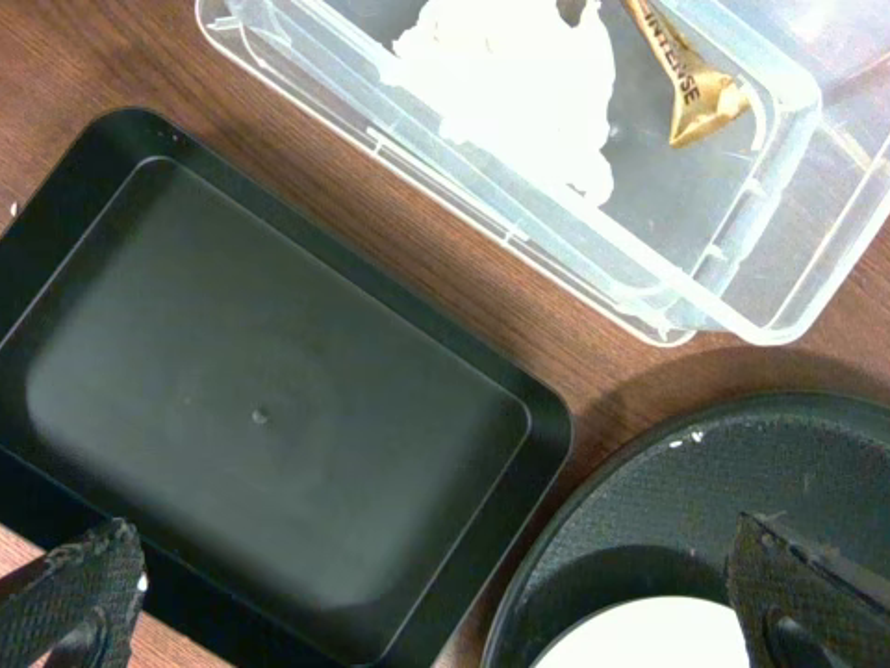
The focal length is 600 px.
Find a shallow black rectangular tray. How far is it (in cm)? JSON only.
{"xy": [177, 373], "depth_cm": 30.6}
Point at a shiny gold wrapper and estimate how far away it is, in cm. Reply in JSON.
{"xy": [709, 95], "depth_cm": 32.2}
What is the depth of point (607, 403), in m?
0.342
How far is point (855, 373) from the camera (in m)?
0.367
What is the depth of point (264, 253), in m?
0.314
